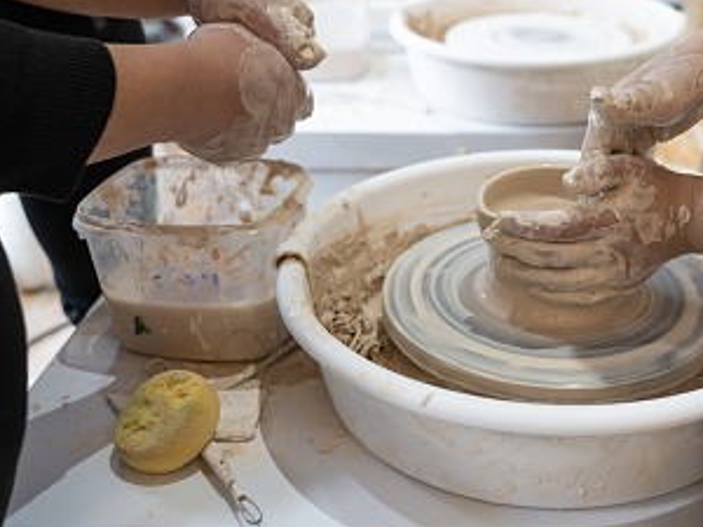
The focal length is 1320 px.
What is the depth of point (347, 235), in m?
1.260
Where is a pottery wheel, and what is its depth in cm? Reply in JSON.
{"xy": [551, 357], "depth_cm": 111.8}
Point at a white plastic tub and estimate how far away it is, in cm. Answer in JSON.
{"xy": [488, 425], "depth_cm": 96.5}
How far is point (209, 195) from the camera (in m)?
1.333
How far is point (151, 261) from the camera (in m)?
1.174
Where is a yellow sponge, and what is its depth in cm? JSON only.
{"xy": [167, 422], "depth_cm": 106.2}
